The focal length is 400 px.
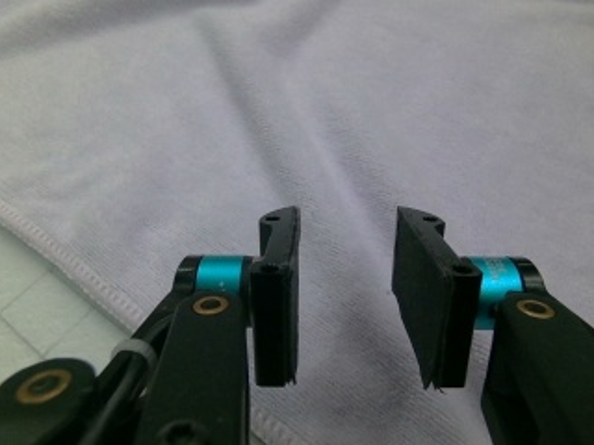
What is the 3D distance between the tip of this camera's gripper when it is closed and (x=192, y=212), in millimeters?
69

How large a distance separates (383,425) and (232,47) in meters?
0.199

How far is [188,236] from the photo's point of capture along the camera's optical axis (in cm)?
14.8

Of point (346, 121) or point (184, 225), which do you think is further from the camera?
point (346, 121)

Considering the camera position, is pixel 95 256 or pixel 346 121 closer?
pixel 95 256

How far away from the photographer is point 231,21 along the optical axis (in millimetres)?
239

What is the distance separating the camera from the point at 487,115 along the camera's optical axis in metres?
0.192

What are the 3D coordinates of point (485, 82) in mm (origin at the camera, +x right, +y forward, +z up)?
(100, 209, 74)

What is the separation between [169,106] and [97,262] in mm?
85

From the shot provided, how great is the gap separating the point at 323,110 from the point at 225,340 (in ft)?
0.494

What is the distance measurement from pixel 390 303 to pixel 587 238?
0.276ft

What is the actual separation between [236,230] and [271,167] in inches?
1.34

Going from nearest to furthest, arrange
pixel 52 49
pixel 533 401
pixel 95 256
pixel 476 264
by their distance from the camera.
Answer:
pixel 533 401 → pixel 476 264 → pixel 95 256 → pixel 52 49

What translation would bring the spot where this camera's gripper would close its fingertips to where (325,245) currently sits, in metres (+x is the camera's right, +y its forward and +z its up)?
(-0.003, 0.035, -0.002)

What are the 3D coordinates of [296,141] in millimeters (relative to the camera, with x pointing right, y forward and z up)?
(0, 178, 36)

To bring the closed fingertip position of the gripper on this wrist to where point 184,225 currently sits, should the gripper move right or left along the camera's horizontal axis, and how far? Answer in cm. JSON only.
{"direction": "left", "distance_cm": 5.5}

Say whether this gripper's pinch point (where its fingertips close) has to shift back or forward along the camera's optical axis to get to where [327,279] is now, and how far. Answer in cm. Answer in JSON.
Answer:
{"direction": "forward", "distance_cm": 2.7}

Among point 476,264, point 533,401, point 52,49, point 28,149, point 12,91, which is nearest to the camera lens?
point 533,401

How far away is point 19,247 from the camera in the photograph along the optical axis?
0.146 meters

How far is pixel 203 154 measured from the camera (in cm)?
17.3

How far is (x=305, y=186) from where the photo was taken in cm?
16.3

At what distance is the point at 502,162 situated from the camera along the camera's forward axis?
173 millimetres

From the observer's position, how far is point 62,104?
19.1cm

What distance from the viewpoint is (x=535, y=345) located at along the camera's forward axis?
6.0 cm

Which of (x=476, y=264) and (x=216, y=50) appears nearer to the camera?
(x=476, y=264)

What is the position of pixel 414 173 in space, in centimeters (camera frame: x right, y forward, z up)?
(5.0, 16.9, 2.1)
